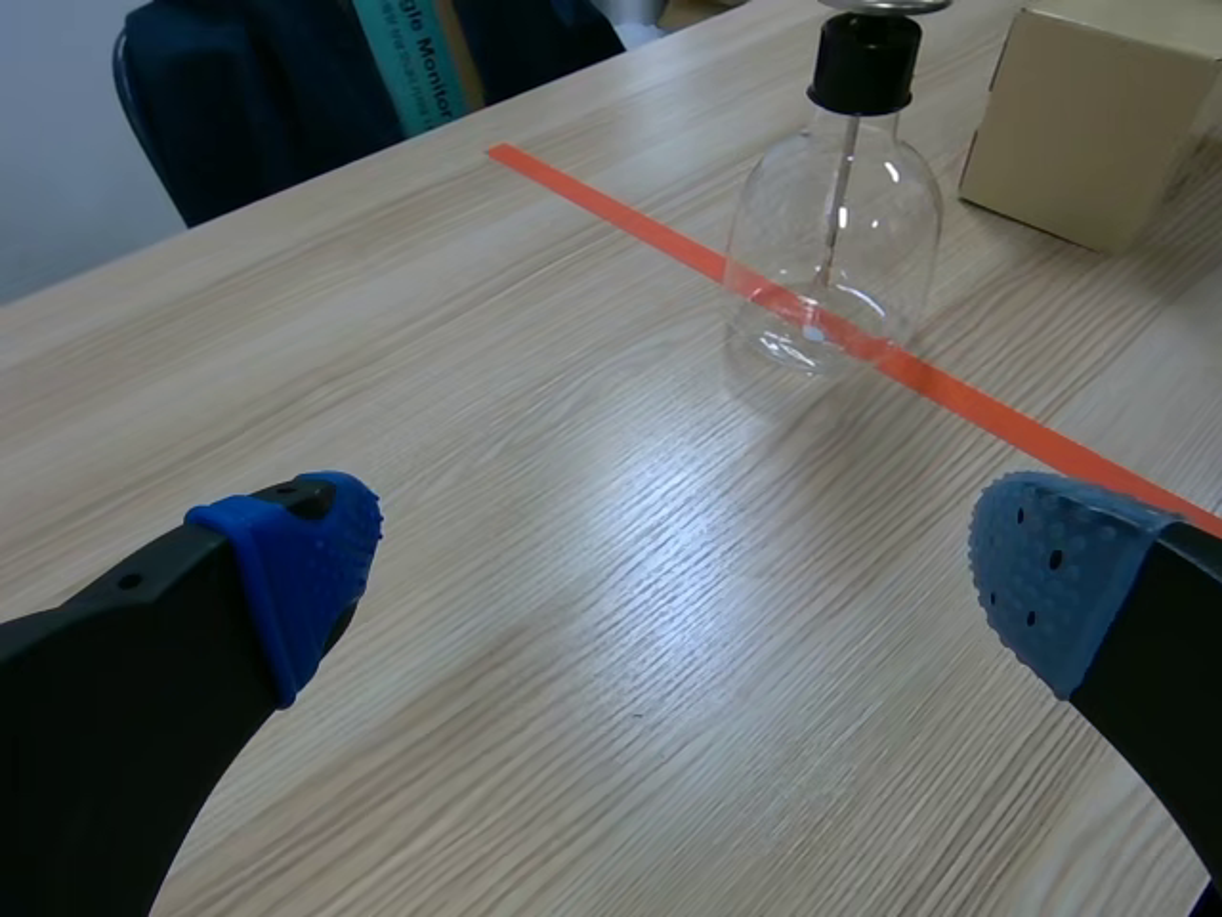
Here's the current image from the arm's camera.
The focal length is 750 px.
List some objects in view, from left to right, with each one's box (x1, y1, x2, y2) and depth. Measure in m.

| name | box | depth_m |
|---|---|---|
| cardboard box | [351, 0, 485, 138] | 0.603 |
| orange tape strip | [489, 143, 1222, 537] | 0.357 |
| clear glass bottle | [726, 13, 941, 374] | 0.311 |
| cardboard box | [960, 0, 1222, 252] | 0.370 |

